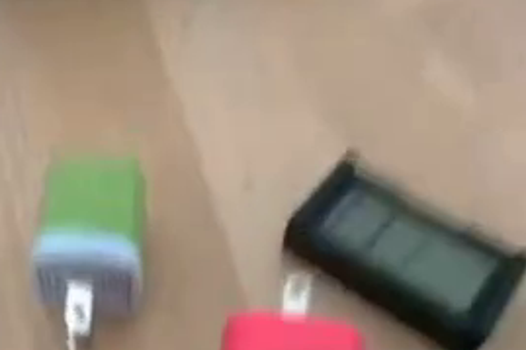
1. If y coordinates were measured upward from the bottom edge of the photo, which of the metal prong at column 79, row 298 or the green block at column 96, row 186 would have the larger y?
The green block.
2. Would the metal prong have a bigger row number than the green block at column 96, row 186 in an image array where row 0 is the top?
Yes.
